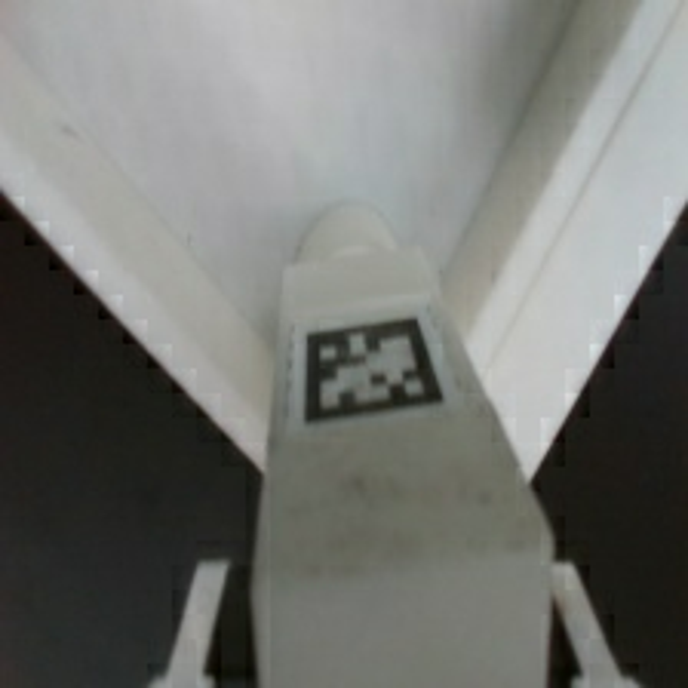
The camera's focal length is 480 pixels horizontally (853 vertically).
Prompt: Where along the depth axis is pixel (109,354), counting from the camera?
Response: 136 mm

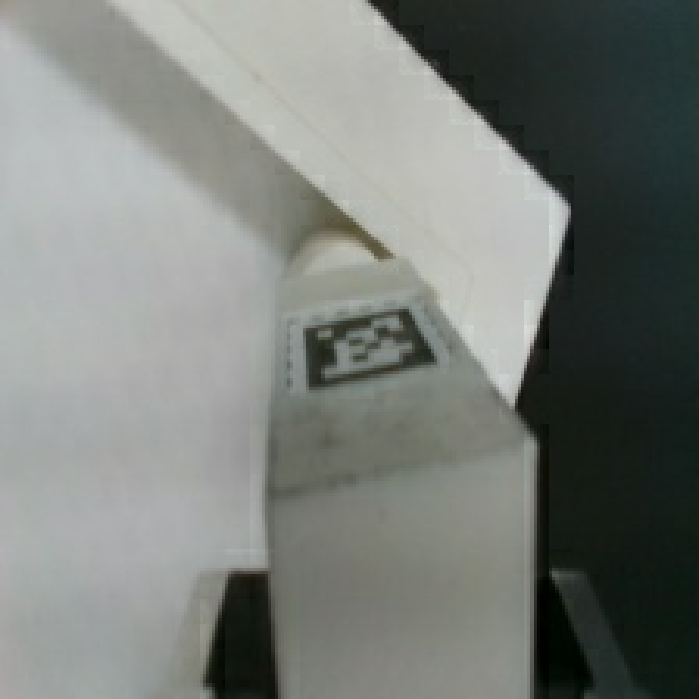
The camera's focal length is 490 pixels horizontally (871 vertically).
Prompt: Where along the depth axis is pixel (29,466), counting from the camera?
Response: 143 mm

